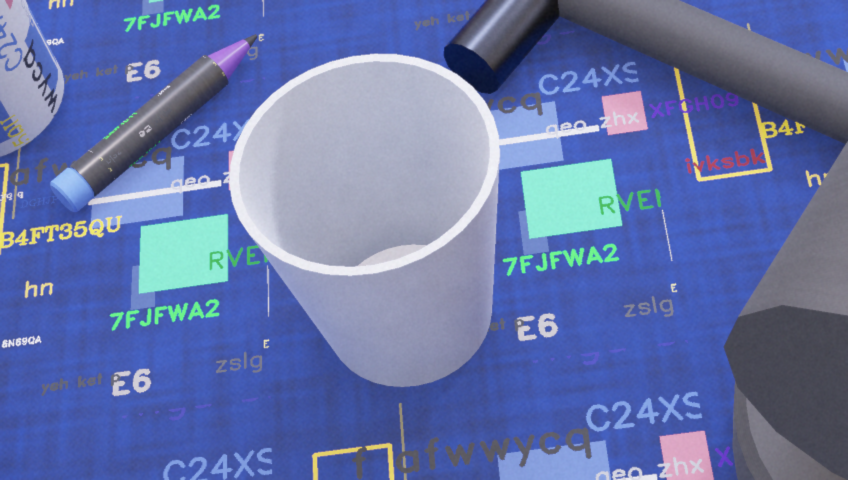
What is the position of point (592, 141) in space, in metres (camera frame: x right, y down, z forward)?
(0.065, -0.038, 0.628)

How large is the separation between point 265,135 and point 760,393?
186 millimetres

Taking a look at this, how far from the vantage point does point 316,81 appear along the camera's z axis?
543mm

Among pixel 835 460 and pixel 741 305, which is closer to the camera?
pixel 835 460

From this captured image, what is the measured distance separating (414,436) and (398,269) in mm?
95

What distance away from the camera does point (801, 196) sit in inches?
23.63

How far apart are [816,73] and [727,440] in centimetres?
14.5

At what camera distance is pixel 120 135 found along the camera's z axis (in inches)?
25.38

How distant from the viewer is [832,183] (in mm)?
445

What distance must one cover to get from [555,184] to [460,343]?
88mm

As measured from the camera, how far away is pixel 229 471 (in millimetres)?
571

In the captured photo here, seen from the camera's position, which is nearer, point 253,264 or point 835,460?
point 835,460

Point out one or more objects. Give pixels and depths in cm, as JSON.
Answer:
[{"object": "cup", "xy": [376, 200], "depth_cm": 59.0}]

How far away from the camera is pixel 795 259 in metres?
0.43

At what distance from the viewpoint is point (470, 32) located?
634 millimetres

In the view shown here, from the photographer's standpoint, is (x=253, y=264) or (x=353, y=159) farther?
(x=253, y=264)

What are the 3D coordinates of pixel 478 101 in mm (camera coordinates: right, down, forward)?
(18, -45, 525)

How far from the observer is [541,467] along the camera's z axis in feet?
1.82
